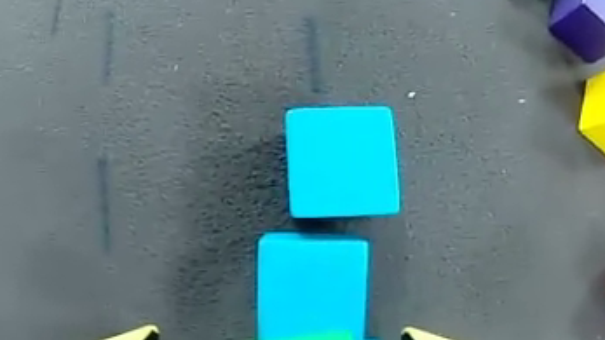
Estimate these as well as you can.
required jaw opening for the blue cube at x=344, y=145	2.9 cm
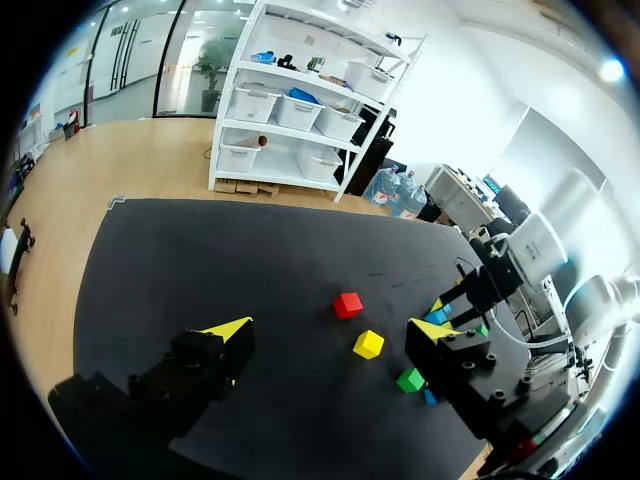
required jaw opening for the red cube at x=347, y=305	4.1 cm
